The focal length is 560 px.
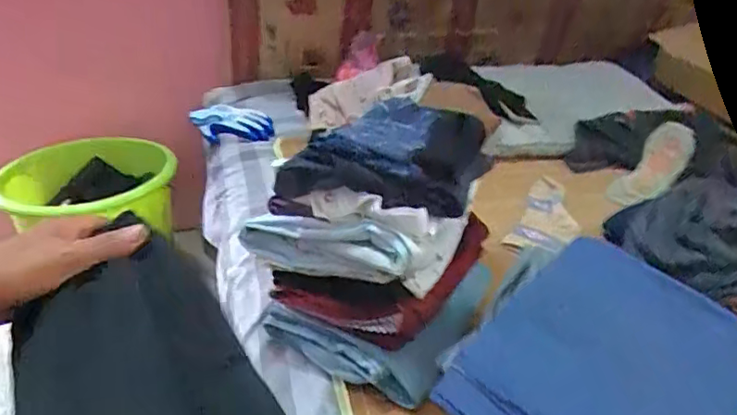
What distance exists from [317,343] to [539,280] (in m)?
0.26

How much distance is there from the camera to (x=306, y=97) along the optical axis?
1325mm

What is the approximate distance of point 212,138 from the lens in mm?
1188

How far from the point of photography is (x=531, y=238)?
884 mm

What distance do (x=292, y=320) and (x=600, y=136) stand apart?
0.81 m

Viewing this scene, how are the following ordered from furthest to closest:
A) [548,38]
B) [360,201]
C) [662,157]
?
1. [548,38]
2. [662,157]
3. [360,201]

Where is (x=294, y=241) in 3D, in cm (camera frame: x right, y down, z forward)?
(-8.1, 3.7, 61.8)

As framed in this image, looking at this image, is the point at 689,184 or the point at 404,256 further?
the point at 689,184

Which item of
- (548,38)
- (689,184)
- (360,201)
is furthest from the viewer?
(548,38)

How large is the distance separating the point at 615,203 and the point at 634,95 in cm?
35.7

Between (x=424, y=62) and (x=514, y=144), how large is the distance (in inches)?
15.24

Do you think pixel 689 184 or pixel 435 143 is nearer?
pixel 435 143

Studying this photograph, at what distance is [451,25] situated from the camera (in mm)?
1430

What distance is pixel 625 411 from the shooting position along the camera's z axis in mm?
572

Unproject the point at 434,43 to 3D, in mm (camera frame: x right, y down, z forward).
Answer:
(168, -418, 1421)

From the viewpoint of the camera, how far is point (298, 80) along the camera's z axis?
1299mm

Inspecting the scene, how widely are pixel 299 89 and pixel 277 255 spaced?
75.0cm

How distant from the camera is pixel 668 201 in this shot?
81.4 cm

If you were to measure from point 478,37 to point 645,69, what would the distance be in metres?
0.42

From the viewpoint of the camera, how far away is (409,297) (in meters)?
0.59

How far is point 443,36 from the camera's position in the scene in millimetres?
1435

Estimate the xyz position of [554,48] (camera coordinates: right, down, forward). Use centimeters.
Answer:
(51.5, -44.1, 155.0)
